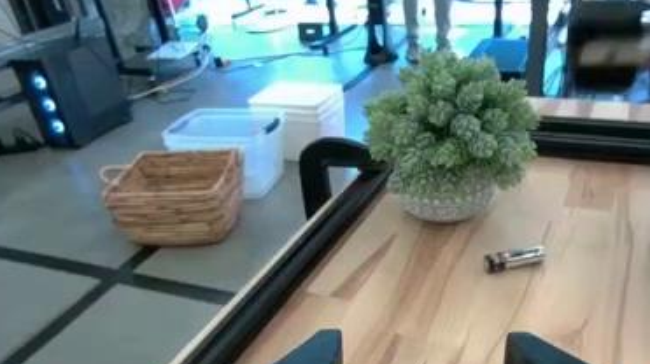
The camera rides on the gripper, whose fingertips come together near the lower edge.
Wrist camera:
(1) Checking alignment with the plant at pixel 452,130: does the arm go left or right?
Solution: right
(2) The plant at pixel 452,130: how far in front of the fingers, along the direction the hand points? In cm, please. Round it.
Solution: roughly 36 centimeters
